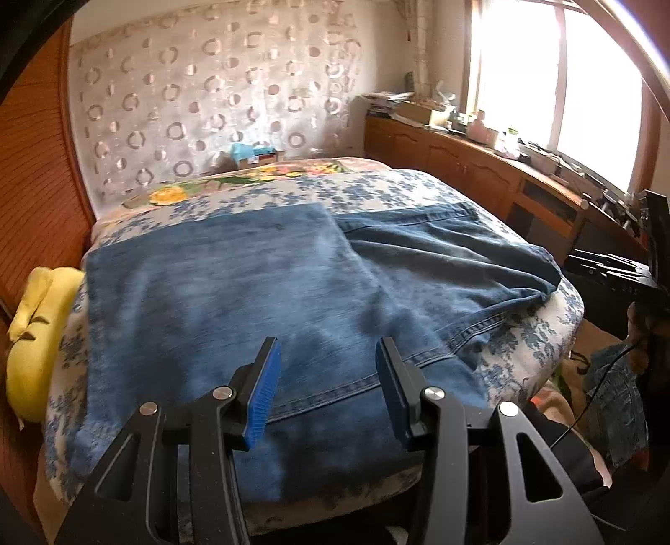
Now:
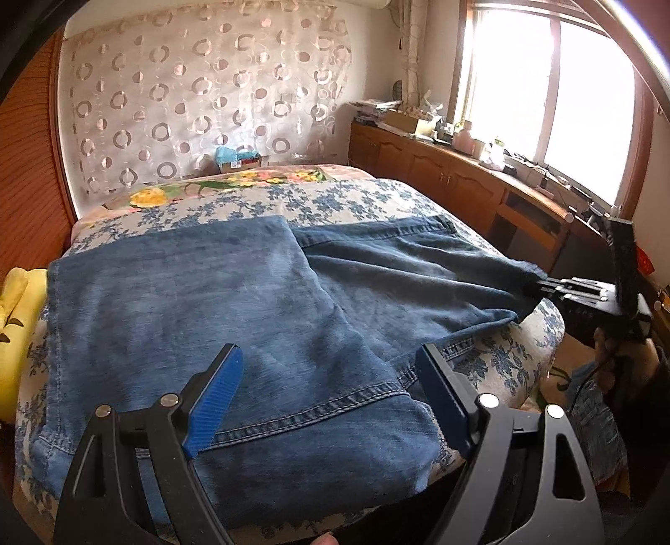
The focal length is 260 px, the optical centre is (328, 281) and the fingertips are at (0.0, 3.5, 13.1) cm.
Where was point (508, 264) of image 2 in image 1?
[529, 249]
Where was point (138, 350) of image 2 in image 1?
[195, 330]
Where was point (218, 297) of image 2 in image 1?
[271, 277]
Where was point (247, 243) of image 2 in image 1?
[293, 228]
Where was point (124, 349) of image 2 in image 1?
[178, 331]
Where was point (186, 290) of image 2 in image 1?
[238, 272]
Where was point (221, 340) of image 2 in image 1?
[278, 317]
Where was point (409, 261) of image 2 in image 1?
[441, 244]
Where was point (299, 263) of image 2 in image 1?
[342, 246]
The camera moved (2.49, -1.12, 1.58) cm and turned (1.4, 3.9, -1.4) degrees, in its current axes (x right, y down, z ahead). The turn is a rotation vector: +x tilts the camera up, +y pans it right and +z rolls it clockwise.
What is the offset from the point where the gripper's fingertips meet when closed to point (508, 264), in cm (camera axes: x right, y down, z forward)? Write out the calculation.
In image 1: (529, 249)
Lens distortion: too large to triangulate
Estimated depth ≈ 26.3 cm
Right of the camera ≈ 22.3 cm
Down from the camera ≈ -2.1 cm
Offset = (right, down, depth) - fingertips = (22.3, -2.1, 26.3) - (0.0, 3.5, 13.1) = (22.3, -5.6, 13.2) cm
If I closed now, would that point be between the fingertips? no
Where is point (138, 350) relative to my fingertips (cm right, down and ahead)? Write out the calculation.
In image 1: (195, 330)
Lens distortion: too large to triangulate
Estimated depth ≈ 13.7 cm
Right of the camera ≈ -12.8 cm
Down from the camera ≈ 4.7 cm
Offset = (right, down, depth) - fingertips = (-12.8, 4.7, 13.7) - (0.0, 3.5, 13.1) = (-12.8, 1.2, 0.6) cm
If I closed now, would that point be between the fingertips? no
